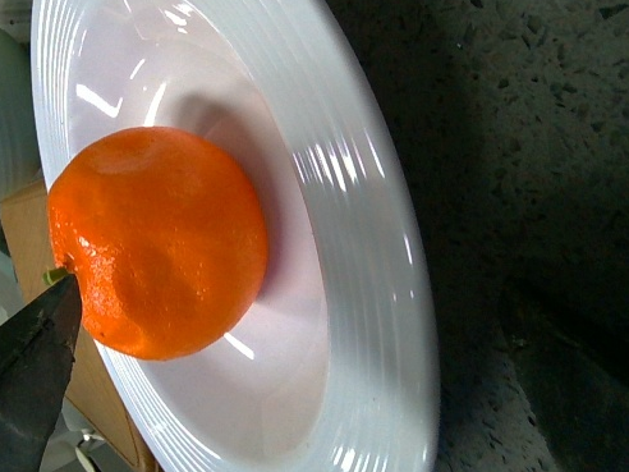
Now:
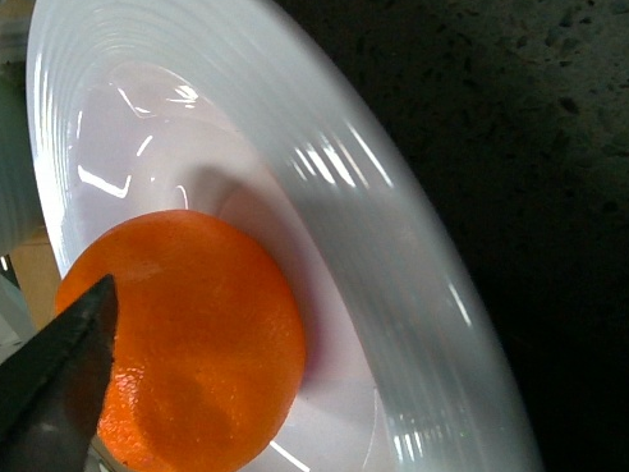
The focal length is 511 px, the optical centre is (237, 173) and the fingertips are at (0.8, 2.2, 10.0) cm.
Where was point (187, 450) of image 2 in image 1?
[156, 317]
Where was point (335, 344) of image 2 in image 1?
[296, 255]
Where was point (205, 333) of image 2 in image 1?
[178, 211]
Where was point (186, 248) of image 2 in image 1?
[168, 149]
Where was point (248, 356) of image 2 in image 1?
[215, 236]
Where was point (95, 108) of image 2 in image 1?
[99, 28]
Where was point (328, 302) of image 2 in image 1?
[294, 219]
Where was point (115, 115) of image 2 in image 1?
[116, 36]
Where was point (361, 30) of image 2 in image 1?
out of view
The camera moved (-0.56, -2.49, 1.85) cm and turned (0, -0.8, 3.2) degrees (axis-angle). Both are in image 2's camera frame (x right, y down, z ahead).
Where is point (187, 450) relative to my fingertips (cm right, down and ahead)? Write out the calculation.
Match in image 1: (156, 317)
Lens distortion: small
Corrected for the turn = (156, 317) rotated by (0, 0.8, -3.2) degrees = (171, 321)
Shift in y = 321 - 450 = -129 px
Pixels from centre = 321 - 173 = 148 px
Depth = (focal length * move down - pixels from centre * move ahead) / shift = (511 * (-2.49) - 148 * 1.85) / (-129) = (-1272.39 - 273.8) / (-129) = -1546.19 / (-129) = 12.0 cm
Right of the camera = (x - centre x) * depth / focal length = (187 - 237) * 12.0 / 511 = -1.2 cm
Down from the camera = (y - centre y) * depth / focal length = (450 - 173) * 12.0 / 511 = 6.5 cm
Offset = (right, down, depth) - fingertips = (-1.2, 6.5, 12.0) - (0.8, 2.2, 10.0) = (-2.0, 4.3, 2.0) cm
Would the fingertips close on that exact spot? no
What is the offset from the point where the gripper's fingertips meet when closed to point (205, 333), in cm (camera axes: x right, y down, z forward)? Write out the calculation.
Match in image 1: (178, 211)
Lens distortion: small
Corrected for the turn = (178, 211) rotated by (0, 0.8, -3.2) degrees = (187, 214)
Shift in y = 214 - 333 = -119 px
Pixels from centre = 214 - 173 = 41 px
Depth = (focal length * move down - pixels from centre * move ahead) / shift = (511 * (-2.49) - 41 * 1.85) / (-119) = (-1272.39 - 75.85) / (-119) = -1348.24 / (-119) = 11.3 cm
Right of the camera = (x - centre x) * depth / focal length = (205 - 237) * 11.3 / 511 = -0.7 cm
Down from the camera = (y - centre y) * depth / focal length = (333 - 173) * 11.3 / 511 = 3.5 cm
Offset = (right, down, depth) - fingertips = (-0.7, 3.5, 11.3) - (0.8, 2.2, 10.0) = (-1.5, 1.3, 1.3) cm
Would the fingertips close on that exact spot? maybe
